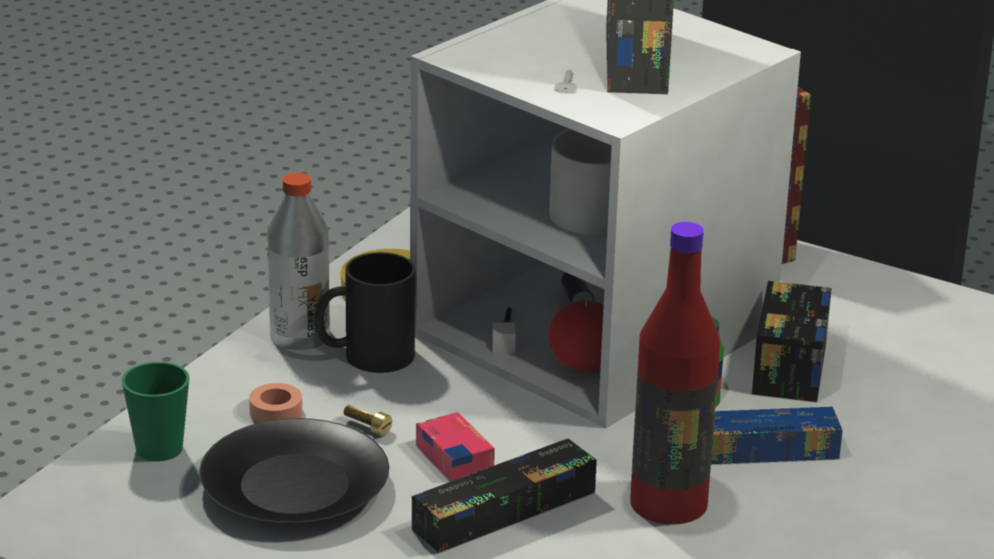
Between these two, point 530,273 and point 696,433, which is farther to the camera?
point 530,273

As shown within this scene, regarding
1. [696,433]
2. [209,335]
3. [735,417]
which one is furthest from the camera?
[209,335]

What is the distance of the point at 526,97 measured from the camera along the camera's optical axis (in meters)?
2.384

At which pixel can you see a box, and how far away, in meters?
(791, 341), 2.487 meters

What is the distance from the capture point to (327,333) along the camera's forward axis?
2540mm

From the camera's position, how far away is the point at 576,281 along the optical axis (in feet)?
8.726

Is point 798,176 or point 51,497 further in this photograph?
point 798,176

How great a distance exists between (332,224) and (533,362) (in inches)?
79.35

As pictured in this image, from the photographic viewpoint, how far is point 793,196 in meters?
2.743

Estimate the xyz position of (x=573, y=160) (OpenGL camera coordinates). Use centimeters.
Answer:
(7.8, 12.1, -244.0)

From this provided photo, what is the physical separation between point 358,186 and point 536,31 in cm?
216.5

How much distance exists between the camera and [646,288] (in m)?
2.430

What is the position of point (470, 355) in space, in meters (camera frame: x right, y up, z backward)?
(-0.028, -0.081, -2.568)

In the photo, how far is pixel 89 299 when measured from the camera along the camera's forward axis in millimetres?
4260

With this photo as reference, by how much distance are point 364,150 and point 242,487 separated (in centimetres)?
251.0

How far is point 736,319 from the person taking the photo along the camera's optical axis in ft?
8.486

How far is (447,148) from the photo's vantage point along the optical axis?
2547 mm

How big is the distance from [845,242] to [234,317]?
1.082m
